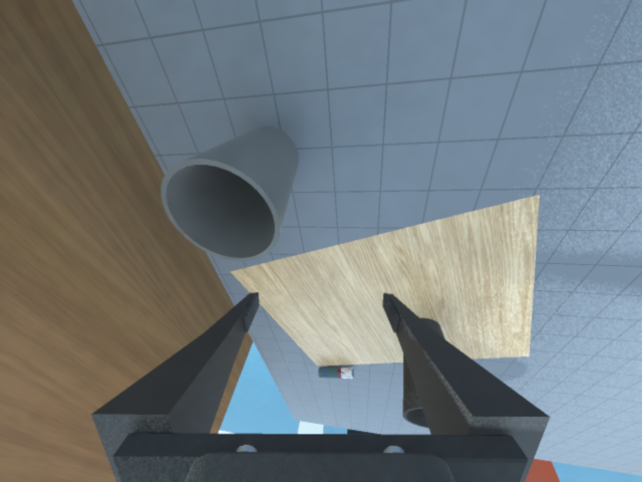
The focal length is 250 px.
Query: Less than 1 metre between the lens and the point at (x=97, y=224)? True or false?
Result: True.
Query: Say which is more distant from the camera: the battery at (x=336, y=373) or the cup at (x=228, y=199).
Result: The battery.
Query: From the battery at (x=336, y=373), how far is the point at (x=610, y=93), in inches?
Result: 18.6 inches.
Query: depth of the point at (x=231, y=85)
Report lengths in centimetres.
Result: 18.6 centimetres.
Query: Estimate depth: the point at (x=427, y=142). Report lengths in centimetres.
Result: 19.0 centimetres.
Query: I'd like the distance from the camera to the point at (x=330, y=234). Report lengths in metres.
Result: 0.264 metres.
